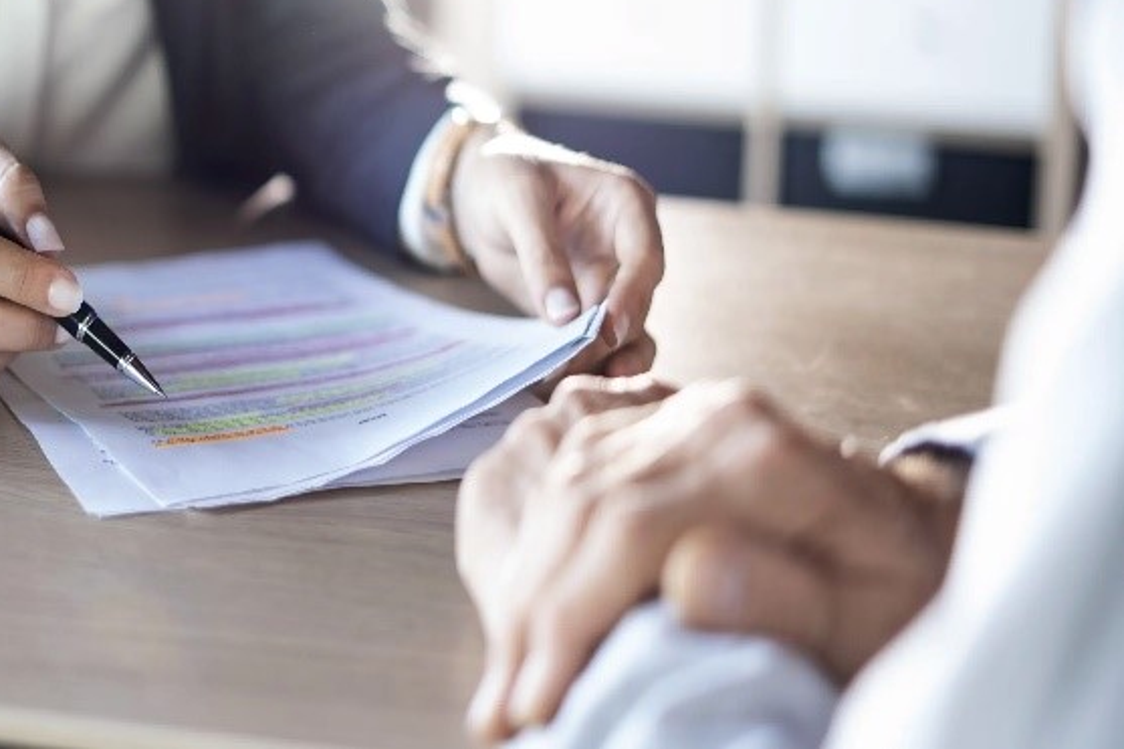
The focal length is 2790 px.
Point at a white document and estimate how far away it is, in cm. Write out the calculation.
Pixel: (283, 372)
Opposite edges: (21, 380), (594, 336)
Size in pixels = √((594 − 21)² + (380 − 336)²) = 575 px
Physical size ≈ 22.3 cm
Depth = focal length × physical size / size in pixels = 2790 × 22.3 / 575 = 108.2 cm
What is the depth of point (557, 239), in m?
1.16
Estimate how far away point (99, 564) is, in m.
0.91
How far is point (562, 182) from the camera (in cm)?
118.7
